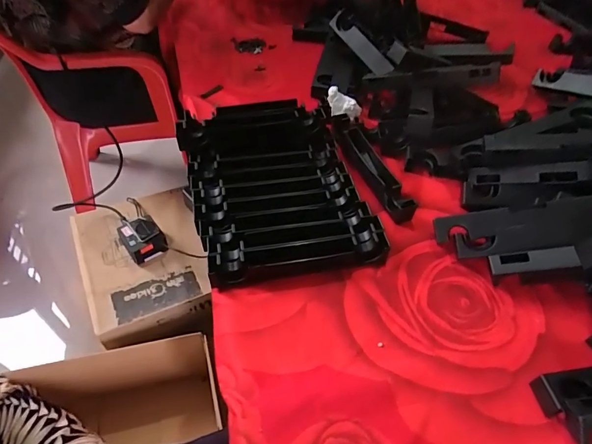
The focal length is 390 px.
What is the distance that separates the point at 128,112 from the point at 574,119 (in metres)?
0.808

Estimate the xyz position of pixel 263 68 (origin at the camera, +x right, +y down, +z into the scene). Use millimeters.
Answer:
(-62, -294, 752)

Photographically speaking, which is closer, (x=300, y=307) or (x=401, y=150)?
(x=300, y=307)

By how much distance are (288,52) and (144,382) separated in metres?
0.738

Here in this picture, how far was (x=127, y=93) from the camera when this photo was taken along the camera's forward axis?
2.644 feet

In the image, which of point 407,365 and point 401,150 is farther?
point 401,150

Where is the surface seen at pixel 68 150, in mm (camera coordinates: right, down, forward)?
(-517, -163, 896)

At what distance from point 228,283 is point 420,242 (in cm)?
23.4

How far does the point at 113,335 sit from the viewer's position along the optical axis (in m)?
0.711

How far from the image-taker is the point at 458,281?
1.460ft

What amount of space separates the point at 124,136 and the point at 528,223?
2.658 ft

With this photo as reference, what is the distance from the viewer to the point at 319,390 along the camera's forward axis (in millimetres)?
349

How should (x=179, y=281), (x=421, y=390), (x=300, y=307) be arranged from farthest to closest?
1. (x=179, y=281)
2. (x=300, y=307)
3. (x=421, y=390)

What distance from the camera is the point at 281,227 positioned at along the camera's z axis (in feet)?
1.457

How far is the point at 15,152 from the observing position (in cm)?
125.2

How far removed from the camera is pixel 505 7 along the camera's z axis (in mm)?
1099

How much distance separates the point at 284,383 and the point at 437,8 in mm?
1027

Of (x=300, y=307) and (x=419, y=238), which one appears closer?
(x=300, y=307)

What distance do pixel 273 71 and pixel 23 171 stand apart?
3.297ft

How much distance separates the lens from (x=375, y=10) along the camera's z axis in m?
0.860

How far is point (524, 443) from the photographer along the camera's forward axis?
32.9cm

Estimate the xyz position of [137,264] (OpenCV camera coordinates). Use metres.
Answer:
(-0.320, 0.087, 0.796)

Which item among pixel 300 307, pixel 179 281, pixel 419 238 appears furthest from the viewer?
pixel 179 281
